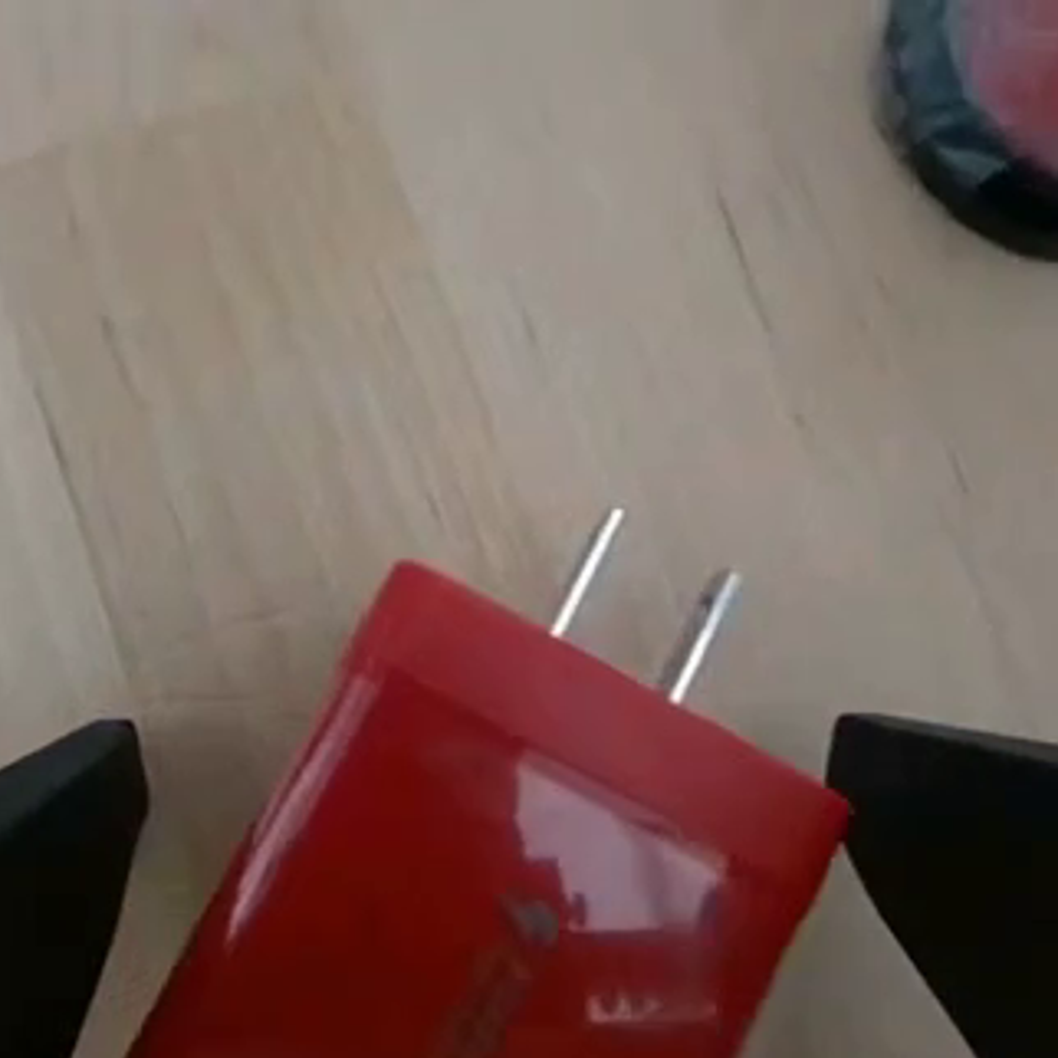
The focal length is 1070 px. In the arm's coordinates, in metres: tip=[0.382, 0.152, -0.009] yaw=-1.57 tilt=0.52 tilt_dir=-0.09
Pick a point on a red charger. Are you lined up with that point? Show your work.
Red charger: pixel (461, 997)
Spot straight below the gripper: (500, 770)
Offset right in the image ≈ -0.006 m
Offset up in the image ≈ -0.018 m
Image right, in the arm's axes = (cos(yaw), sin(yaw)) = (cos(-1.57), sin(-1.57)) = (0.001, -1.000)
Image up, in the arm's axes = (-sin(yaw), cos(yaw)) = (1.000, 0.001)
Move = offset right · image right + offset up · image up = -0.006 · (0.001, -1.000) + (-0.018) · (1.000, 0.001) = (-0.018, 0.006) m
Goal = tip + move = (0.382, 0.152) + (-0.018, 0.006) = (0.364, 0.158) m
Length of the move = √((-0.018)² + 0.006²) = 0.019 m
Lined up (within 0.02 m)? 0.019 < 0.02, so yes
